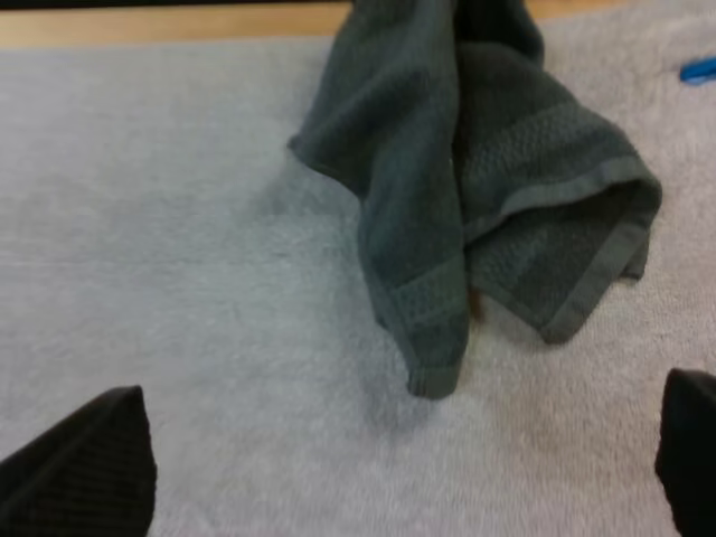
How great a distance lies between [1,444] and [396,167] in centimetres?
29.1

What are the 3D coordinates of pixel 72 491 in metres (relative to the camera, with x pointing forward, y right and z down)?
(0.077, -0.033, 0.024)

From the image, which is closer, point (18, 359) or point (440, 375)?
point (440, 375)

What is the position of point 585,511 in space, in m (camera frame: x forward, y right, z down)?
(0.358, 0.114, 0.121)

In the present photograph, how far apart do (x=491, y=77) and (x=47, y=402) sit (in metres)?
0.345

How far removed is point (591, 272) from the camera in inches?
15.54

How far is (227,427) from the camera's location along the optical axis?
402mm

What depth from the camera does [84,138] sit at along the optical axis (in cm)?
51.8

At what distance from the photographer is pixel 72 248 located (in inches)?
18.66

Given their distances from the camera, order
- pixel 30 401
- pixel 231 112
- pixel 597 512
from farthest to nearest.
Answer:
pixel 231 112
pixel 30 401
pixel 597 512

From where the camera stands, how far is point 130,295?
45.2 cm

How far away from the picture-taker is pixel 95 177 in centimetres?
50.0

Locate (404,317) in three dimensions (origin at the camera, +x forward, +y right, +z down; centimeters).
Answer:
(38.0, 2.1, 2.1)

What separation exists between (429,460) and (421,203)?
5.68 inches

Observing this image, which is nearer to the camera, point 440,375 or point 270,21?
point 440,375

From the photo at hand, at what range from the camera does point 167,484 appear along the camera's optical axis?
39.2 centimetres

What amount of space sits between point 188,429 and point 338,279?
0.129m

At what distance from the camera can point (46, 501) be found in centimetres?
7.2

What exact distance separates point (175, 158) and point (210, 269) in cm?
10.0

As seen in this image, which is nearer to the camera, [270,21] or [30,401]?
[30,401]

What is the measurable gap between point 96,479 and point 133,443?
0.034 ft

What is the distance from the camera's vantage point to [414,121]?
0.402m

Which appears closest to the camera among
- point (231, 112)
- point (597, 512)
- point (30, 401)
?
point (597, 512)
